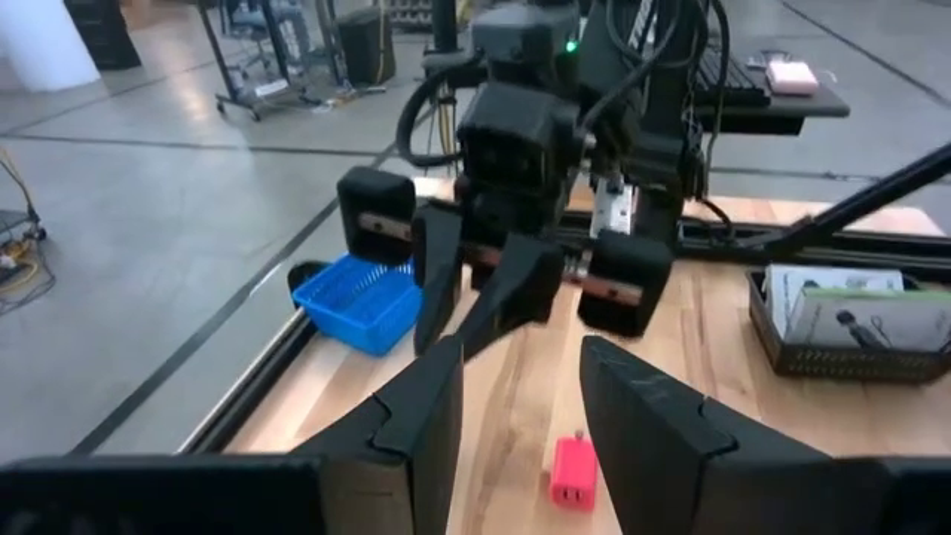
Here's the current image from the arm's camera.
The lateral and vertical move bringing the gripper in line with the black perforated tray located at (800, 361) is 27.7 centimeters right and 16.6 centimeters down.
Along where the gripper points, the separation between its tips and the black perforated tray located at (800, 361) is 28.0 centimeters.
